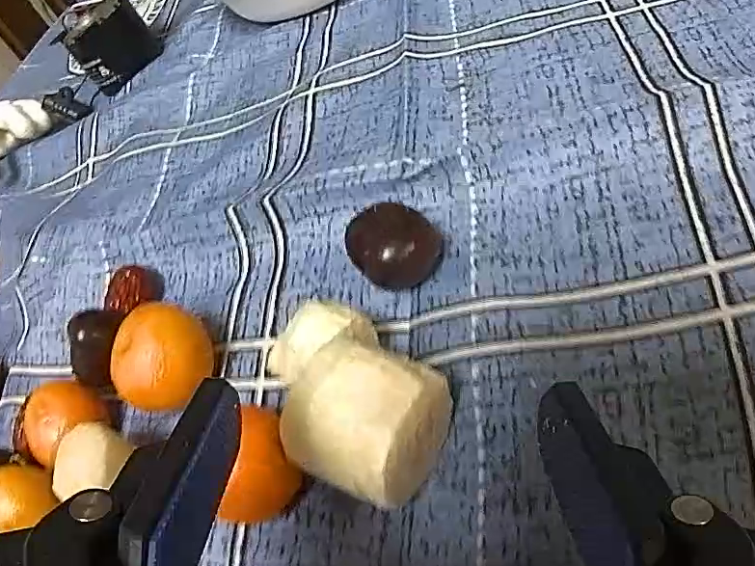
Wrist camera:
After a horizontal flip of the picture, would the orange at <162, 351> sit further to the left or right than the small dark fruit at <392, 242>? right
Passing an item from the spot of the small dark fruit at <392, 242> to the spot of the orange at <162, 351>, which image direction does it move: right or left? left
